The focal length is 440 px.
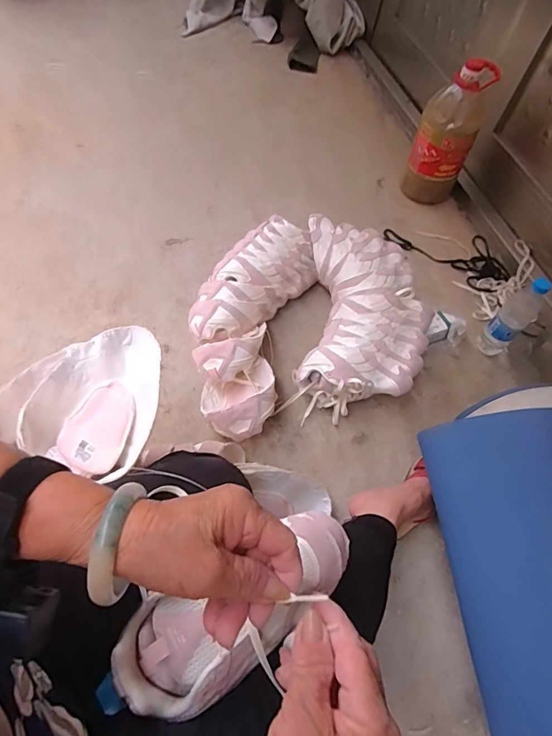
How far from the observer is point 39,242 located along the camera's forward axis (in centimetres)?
111.7

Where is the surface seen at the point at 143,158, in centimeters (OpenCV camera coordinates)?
(-39.9, -63.0, 132.7)

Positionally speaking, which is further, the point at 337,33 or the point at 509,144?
the point at 337,33

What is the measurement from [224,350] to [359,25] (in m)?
1.65

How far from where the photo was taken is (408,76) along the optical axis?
1578mm

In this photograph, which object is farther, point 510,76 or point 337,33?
point 337,33

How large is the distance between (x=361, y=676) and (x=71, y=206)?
1.29 meters

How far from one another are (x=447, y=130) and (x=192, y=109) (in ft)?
2.74

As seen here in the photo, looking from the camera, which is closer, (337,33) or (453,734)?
(453,734)

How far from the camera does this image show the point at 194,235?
3.802 feet

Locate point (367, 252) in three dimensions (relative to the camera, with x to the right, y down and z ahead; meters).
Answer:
(0.208, -0.261, 1.003)

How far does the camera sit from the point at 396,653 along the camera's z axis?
74.6cm

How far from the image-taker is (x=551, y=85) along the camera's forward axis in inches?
42.60

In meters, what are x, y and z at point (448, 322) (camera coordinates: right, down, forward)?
(0.389, -0.103, 0.998)

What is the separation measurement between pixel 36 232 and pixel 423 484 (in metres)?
1.10

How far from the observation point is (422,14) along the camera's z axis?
59.56 inches

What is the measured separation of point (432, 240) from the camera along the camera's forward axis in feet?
4.11

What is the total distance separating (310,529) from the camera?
1.487 feet

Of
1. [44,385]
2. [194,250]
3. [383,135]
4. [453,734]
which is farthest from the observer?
[383,135]

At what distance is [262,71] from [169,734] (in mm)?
1846

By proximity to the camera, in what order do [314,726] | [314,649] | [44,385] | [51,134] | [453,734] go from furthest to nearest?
1. [51,134]
2. [453,734]
3. [44,385]
4. [314,649]
5. [314,726]

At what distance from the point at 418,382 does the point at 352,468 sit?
259 mm

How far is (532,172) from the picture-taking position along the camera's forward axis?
1.18m
